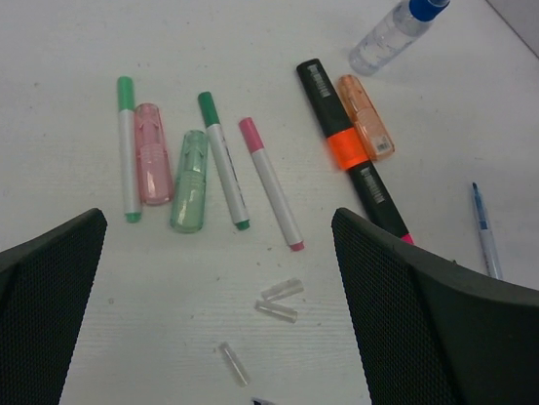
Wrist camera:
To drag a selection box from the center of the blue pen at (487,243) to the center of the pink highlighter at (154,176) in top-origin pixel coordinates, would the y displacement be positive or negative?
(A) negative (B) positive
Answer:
A
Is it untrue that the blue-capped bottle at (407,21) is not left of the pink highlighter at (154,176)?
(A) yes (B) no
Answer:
B
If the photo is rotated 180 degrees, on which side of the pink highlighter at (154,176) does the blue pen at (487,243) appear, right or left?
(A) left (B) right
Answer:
A
